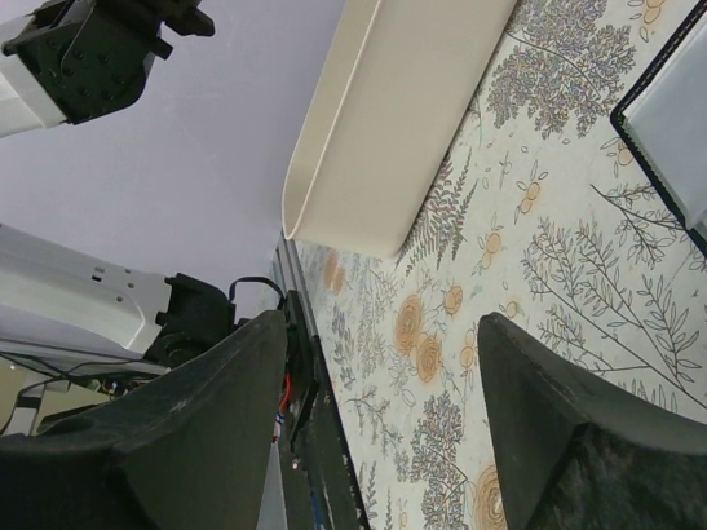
[request] Depth check: is the spot at pixel [40, 113] in front of the spot at pixel [628, 308] from the camera's point of view?
[reply] no
[request] I need to know which of the spot at pixel [462, 175] and the spot at pixel [314, 277] is farther from the camera.
[reply] The spot at pixel [314, 277] lies farther out.
[request] Depth comparison between the spot at pixel [244, 233] and the spot at pixel [167, 425]: which is farther?
[reply] My answer is the spot at pixel [244, 233].
[request] How far back from the lens is the spot at pixel [584, 429]?
[reply] It's about 7.2 cm away.
